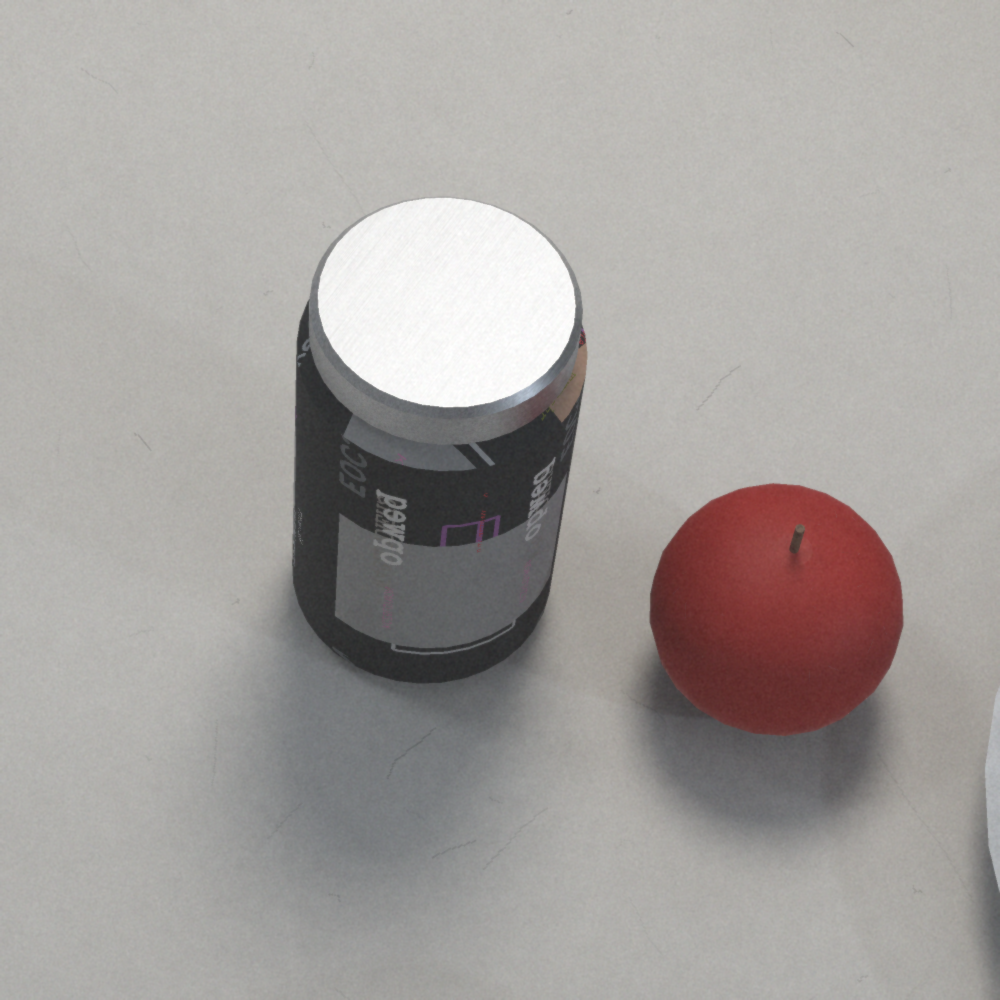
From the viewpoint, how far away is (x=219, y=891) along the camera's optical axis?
2.479 ft

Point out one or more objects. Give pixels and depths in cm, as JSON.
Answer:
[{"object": "jar", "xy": [434, 436], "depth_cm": 68.9}]

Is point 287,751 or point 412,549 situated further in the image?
point 287,751

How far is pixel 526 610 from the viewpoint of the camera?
0.777 m

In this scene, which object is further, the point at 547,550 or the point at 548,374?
the point at 547,550

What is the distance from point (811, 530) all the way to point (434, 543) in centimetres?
10.1

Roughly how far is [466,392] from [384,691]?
13.2 centimetres

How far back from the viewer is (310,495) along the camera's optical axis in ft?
2.424

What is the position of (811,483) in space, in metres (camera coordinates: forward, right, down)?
(0.835, 0.089, -0.005)

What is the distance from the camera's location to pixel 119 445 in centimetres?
82.6

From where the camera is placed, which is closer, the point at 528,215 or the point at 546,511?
the point at 546,511

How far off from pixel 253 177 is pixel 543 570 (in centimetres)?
18.1

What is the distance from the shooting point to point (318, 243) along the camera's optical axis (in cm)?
86.8

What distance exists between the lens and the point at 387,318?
694 millimetres

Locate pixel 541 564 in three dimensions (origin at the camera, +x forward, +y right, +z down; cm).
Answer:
(76.4, 1.1, 1.7)

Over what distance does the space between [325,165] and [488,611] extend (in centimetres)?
18.6

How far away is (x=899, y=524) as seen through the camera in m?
0.830

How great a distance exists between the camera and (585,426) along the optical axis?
840 millimetres
